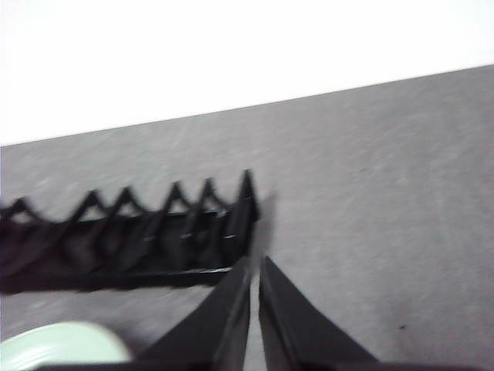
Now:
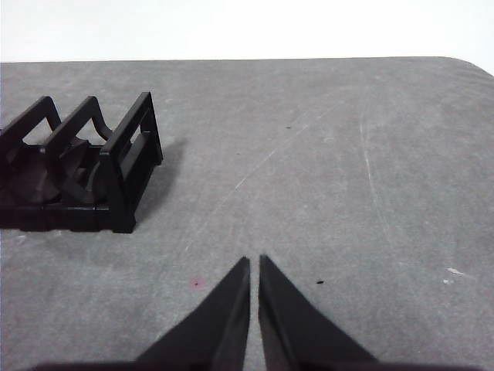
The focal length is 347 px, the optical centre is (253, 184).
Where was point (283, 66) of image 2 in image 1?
[352, 98]
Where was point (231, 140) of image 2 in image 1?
[313, 189]
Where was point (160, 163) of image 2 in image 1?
[258, 219]
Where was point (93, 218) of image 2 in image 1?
[221, 276]
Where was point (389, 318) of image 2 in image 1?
[460, 357]
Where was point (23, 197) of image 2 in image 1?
[172, 263]
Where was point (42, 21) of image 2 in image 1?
[145, 91]
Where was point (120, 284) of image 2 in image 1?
hidden
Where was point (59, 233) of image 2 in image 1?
[198, 286]
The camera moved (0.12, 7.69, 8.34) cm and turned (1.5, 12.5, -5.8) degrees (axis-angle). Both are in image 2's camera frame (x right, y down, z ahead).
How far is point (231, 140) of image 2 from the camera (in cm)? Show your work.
Same point in image 1: (313, 189)
Lens distortion: small
Corrected for the turn = (313, 189) rotated by (-1.5, -12.5, 5.8) degrees = (236, 200)
Parallax in y = 200 − 140 = 60 px
Pixels from centre = 200 − 184 = 16 px
Depth = (focal length × move down − pixels from centre × move ahead) / parallax = (347 × 7.69 − 16 × 8.34) / 60 = (2668.43 − 133.44) / 60 = 2534.99 / 60 = 42.2 cm
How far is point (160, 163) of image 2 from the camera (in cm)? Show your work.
Same point in image 1: (258, 219)
Lens distortion: small
Corrected for the turn = (258, 219) rotated by (-1.5, -12.5, 5.8) degrees = (177, 226)
Parallax in y = 226 − 163 = 63 px
Pixels from centre = 226 − 184 = 42 px
Depth = (focal length × move down − pixels from centre × move ahead) / parallax = (347 × 7.69 − 42 × 8.34) / 63 = (2668.43 − 350.28) / 63 = 2318.15 / 63 = 36.8 cm
